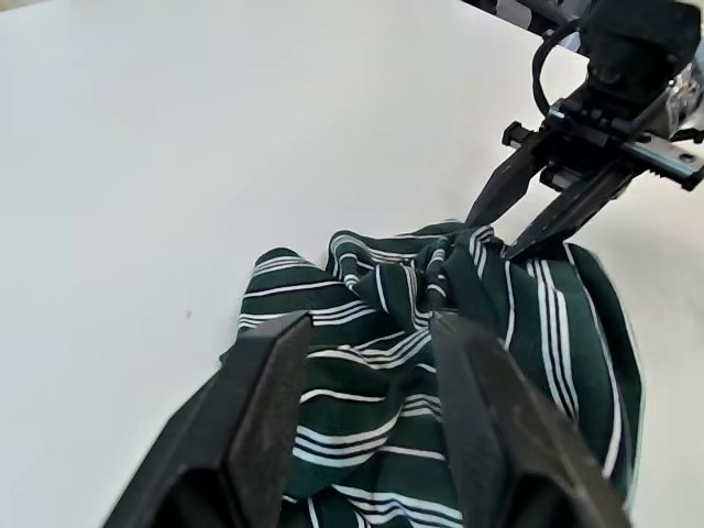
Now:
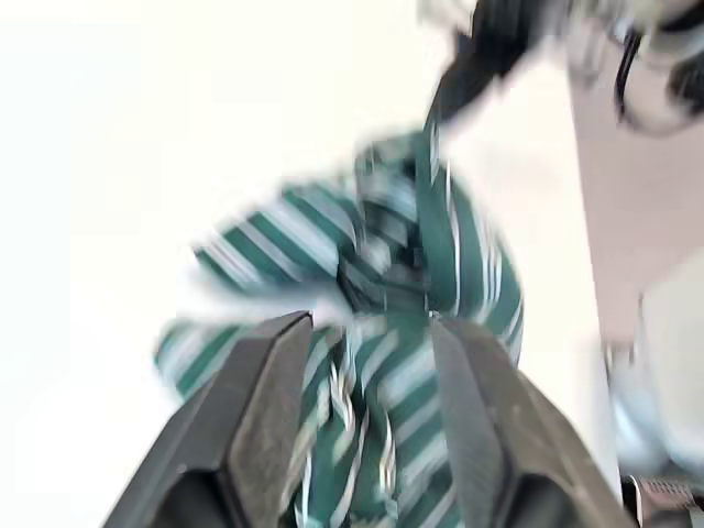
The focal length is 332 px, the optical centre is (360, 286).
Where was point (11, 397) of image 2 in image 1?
[95, 456]
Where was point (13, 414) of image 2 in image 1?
[92, 477]
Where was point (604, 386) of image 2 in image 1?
out of view
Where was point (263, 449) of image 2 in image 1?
on the gripper
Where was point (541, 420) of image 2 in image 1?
on the gripper
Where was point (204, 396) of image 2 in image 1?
on the gripper
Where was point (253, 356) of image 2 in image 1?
on the gripper
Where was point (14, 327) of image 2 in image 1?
[121, 374]
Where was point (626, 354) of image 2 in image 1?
out of view
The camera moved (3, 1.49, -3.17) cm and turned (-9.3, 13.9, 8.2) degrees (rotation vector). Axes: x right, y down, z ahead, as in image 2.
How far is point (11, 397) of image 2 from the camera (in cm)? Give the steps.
Same point in image 1: (95, 456)
Lens distortion: small
With the camera's turn undone = (95, 456) rotated by (9.3, -13.9, -8.2) degrees = (-5, 472)
Parallax in y = 472 - 397 = 75 px
Pixels from centre = 472 - 286 = 186 px
Depth = (focal length · move down - pixels from centre · move ahead) / parallax = (332 · 1.49 - 186 · (-3.17)) / 75 = (494.68 - (-589.62)) / 75 = 1084.3 / 75 = 14.5 cm
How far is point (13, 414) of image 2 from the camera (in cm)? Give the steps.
Same point in image 1: (92, 477)
Lens distortion: small
With the camera's turn undone = (92, 477) rotated by (9.3, -13.9, -8.2) degrees = (-2, 494)
Parallax in y = 494 - 414 = 80 px
Pixels from centre = 494 - 286 = 208 px
Depth = (focal length · move down - pixels from centre · move ahead) / parallax = (332 · 1.49 - 208 · (-3.17)) / 80 = (494.68 - (-659.36)) / 80 = 1154.04 / 80 = 14.4 cm
